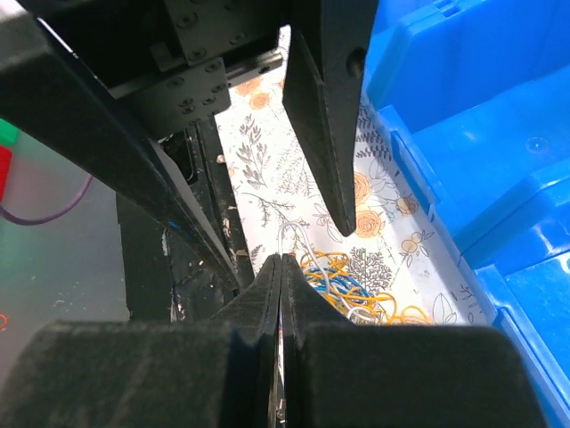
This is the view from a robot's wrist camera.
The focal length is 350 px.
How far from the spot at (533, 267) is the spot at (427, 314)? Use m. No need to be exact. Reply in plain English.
Measured point to point, the spot at (427, 314) and the spot at (533, 267) are 0.08 m apart.

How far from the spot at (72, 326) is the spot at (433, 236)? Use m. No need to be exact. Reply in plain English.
Measured point to point, the spot at (433, 236) and the spot at (72, 326) are 0.30 m apart.

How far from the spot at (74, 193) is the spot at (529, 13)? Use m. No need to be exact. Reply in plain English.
Measured point to point, the spot at (529, 13) and the spot at (74, 193) are 0.53 m apart.

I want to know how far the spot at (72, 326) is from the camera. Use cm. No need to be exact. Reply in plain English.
The distance from the camera to the spot at (72, 326) is 3 cm.

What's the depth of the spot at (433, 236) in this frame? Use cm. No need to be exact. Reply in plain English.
The spot at (433, 236) appears at a camera distance of 29 cm.

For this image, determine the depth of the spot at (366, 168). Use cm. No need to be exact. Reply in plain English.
Along the camera's viewing axis, the spot at (366, 168) is 34 cm out.

